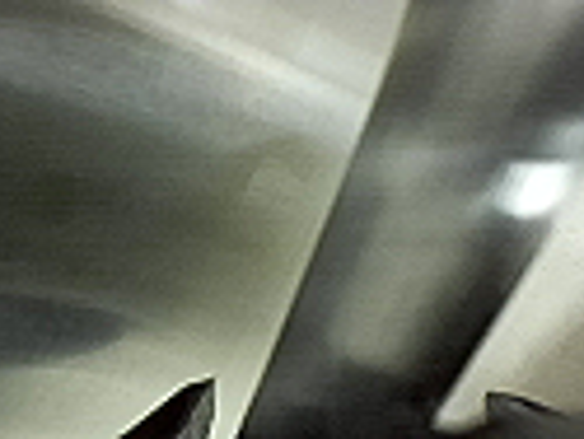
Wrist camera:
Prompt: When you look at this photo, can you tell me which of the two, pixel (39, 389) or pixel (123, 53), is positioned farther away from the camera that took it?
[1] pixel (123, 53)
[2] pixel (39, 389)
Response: 2

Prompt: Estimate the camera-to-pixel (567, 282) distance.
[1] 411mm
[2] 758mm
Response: 2

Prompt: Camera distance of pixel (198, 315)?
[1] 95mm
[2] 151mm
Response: 2

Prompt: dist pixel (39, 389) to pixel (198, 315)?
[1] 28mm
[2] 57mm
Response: 2

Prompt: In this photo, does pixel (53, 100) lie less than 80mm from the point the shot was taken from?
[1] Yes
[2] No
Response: 2

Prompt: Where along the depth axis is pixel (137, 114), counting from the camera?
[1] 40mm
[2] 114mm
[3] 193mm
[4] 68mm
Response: 2

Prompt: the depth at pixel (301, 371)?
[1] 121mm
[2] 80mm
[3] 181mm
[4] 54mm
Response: 3

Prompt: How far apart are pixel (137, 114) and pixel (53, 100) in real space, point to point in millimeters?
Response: 20mm

